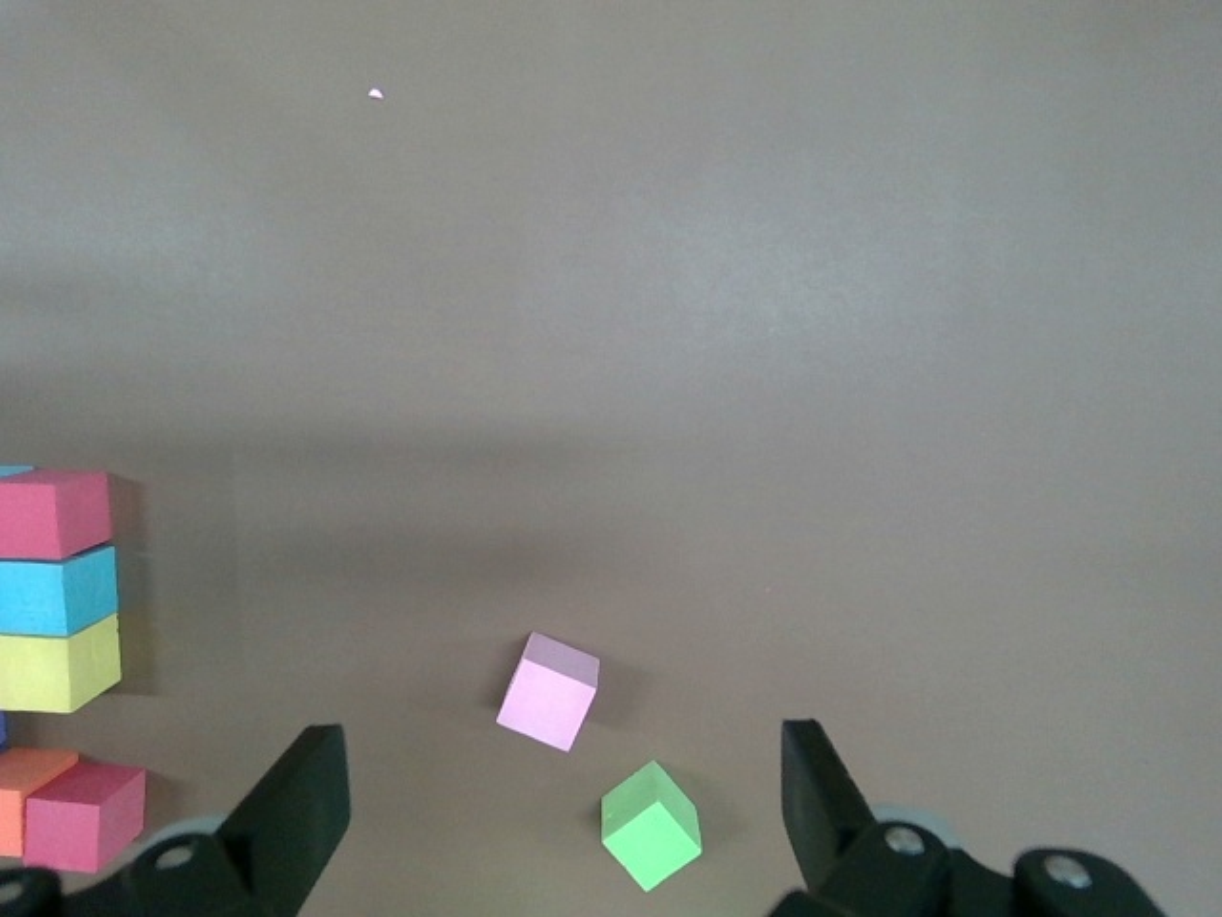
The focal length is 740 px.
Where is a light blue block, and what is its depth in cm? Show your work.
Position in the image: (48, 600)
Edge pixels: (56, 563), (60, 635)
Size in the image = √((60 - 56)² + (635 - 563)²) = 72 px
True size ≈ 5.9 cm
Distance = focal length × true size / size in the image = 740 × 5.9 / 72 = 60.6 cm
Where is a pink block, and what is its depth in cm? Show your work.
Position in the image: (554, 686)
Edge pixels: (533, 736), (569, 648)
Size in the image = √((569 - 533)² + (736 - 648)²) = 95 px
True size ≈ 7.5 cm
Distance = focal length × true size / size in the image = 740 × 7.5 / 95 = 58.4 cm
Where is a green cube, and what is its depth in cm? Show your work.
Position in the image: (652, 826)
Edge pixels: (617, 788), (683, 865)
Size in the image = √((683 - 617)² + (865 - 788)²) = 101 px
True size ≈ 8.0 cm
Distance = focal length × true size / size in the image = 740 × 8.0 / 101 = 58.6 cm
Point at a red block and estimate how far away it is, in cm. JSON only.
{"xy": [52, 511], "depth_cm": 56.3}
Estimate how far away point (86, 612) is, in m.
0.602
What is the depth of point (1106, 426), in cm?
58.8
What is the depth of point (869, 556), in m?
0.613
